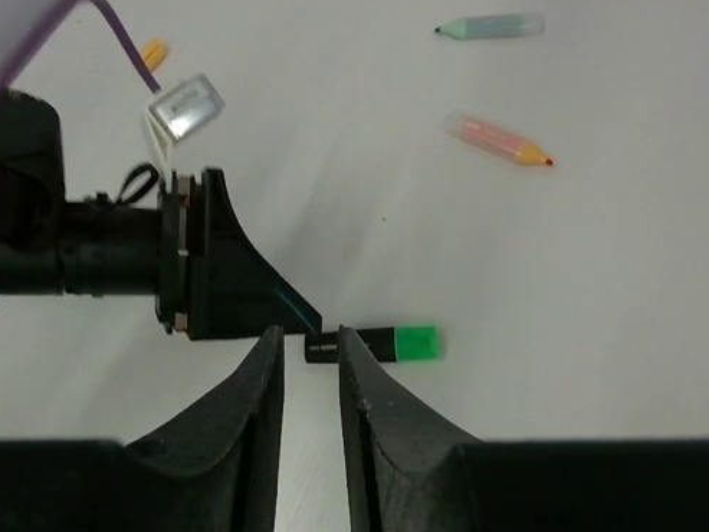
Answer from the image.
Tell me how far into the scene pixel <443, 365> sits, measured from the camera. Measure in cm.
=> 44.0 centimetres.
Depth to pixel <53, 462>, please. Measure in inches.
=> 1.3 inches.
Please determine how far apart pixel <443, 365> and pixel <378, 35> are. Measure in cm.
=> 37.1 centimetres.
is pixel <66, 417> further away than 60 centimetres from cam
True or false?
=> False.
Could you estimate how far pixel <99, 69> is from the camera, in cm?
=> 66.9 centimetres.
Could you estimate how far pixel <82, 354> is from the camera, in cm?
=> 49.7 centimetres.
